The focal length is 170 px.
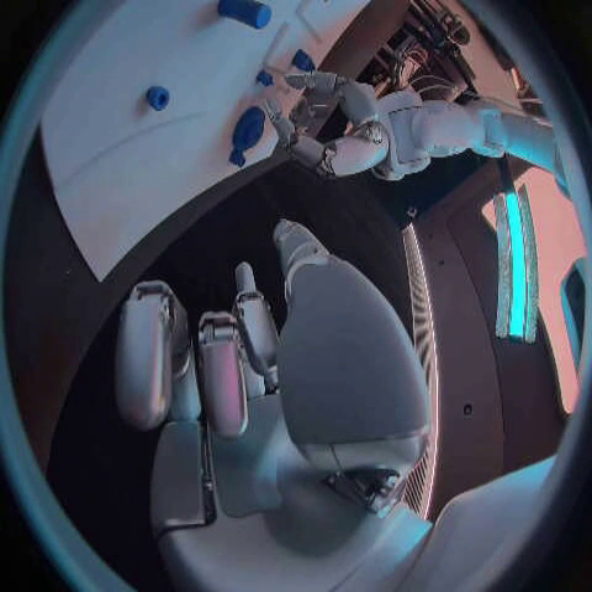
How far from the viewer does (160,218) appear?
0.539 ft

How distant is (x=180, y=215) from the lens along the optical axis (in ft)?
0.741

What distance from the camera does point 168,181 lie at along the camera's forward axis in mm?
140

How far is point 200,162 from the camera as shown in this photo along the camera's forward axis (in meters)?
0.169

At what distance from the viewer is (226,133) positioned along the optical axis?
0.172 m

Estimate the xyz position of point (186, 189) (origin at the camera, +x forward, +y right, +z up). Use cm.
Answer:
(18.0, -14.2, 11.5)

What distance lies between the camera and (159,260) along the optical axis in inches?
8.66

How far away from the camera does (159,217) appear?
16.2 cm

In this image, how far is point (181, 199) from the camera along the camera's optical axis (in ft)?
0.601

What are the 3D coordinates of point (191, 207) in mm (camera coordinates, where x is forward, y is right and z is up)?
(244, -175, 123)

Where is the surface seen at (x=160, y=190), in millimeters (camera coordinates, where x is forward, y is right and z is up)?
(137, -146, 94)

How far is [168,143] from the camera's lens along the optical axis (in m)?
0.107
